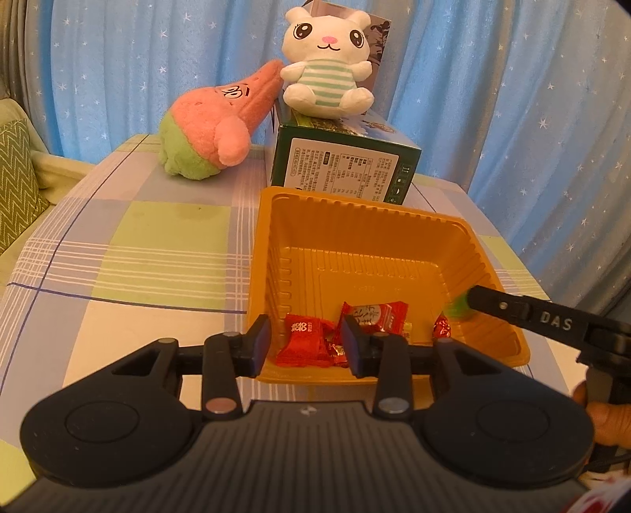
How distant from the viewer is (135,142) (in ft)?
1.67

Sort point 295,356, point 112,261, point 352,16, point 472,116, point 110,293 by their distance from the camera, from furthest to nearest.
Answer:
1. point 472,116
2. point 352,16
3. point 112,261
4. point 110,293
5. point 295,356

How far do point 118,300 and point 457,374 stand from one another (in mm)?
294

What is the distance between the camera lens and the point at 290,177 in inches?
15.06

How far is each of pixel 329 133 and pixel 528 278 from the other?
0.43 meters

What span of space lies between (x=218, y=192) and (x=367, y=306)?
277mm

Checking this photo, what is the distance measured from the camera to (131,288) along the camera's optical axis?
0.863 feet

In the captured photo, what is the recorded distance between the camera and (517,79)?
50.8 cm

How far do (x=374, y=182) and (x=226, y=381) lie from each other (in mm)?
377

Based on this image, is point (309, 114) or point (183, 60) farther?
point (183, 60)

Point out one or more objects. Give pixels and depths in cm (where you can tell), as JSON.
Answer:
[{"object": "white bunny", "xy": [327, 63], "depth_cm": 32.7}, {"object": "blue curtain", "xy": [493, 79], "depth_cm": 48.2}, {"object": "green box", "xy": [343, 162], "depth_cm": 37.8}, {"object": "pink toy", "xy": [213, 130], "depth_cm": 37.7}, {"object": "orange tray", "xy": [272, 221]}, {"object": "checked cloth", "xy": [138, 253], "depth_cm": 29.9}]

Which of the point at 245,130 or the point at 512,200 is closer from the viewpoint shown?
the point at 245,130

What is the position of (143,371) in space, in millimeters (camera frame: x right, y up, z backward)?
(-51, -38, -75)

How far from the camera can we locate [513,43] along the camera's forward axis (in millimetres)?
448

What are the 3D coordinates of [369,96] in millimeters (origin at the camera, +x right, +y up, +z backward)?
(78, 194, -332)

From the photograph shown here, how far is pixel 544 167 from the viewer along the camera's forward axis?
597 millimetres

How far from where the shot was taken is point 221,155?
1.214ft

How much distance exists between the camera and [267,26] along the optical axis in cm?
55.2
